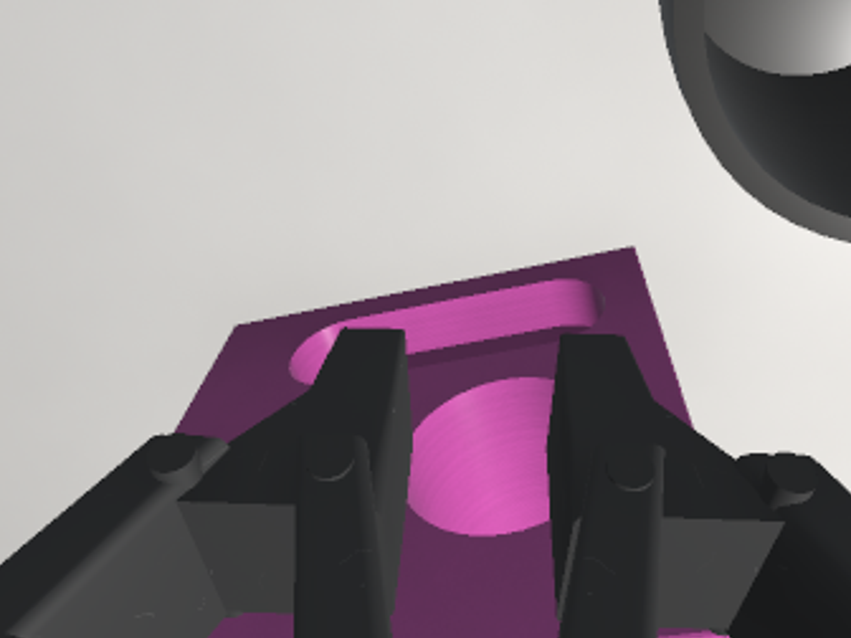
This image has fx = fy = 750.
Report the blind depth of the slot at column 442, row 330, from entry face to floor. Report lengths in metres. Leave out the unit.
0.016
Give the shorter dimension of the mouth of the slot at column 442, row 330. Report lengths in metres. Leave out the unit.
0.031
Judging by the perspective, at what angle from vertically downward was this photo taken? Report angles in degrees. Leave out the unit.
34
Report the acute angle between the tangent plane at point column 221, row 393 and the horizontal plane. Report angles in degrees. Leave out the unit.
90
